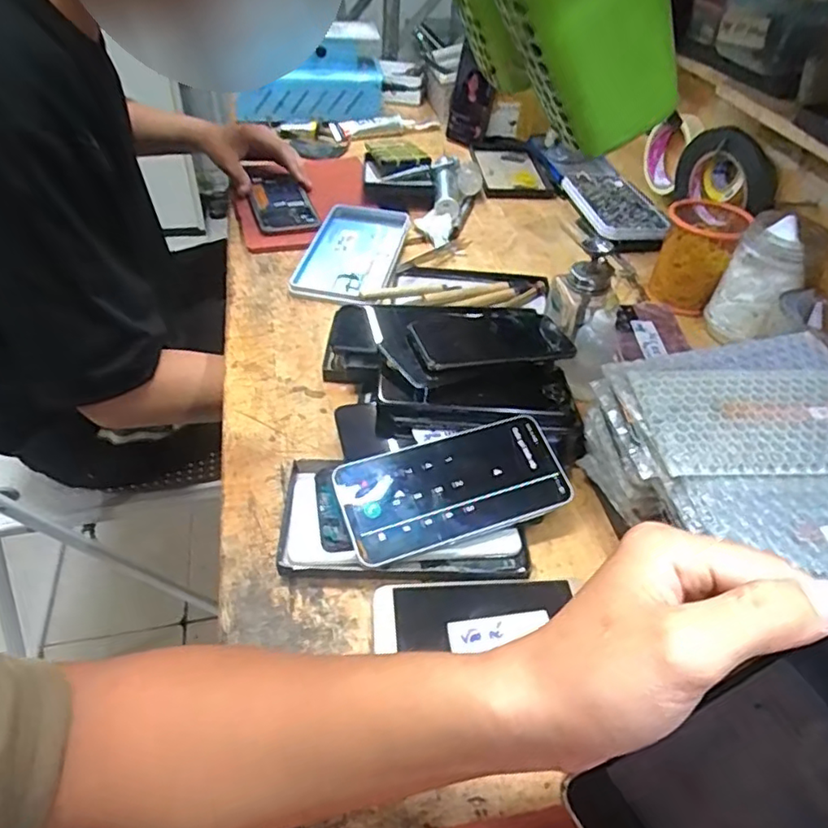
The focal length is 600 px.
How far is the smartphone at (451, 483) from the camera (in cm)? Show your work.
Edges: (343, 521), (555, 454)
Actual span across the line of sight ≈ 16.3 cm
Apparent span = √((555 − 343)² + (521 − 454)²) = 222 px
Distance from the camera = focal length × actual span ÷ apparent span = 600 × 16.3 ÷ 222 = 44.1 cm
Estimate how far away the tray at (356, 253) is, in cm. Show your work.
Edges: (289, 291), (407, 215)
Actual span across the line of sight ≈ 16.7 cm
Apparent span = √((407 − 289)² + (291 − 215)²) = 140 px
Distance from the camera = focal length × actual span ÷ apparent span = 600 × 16.7 ÷ 140 = 71.6 cm
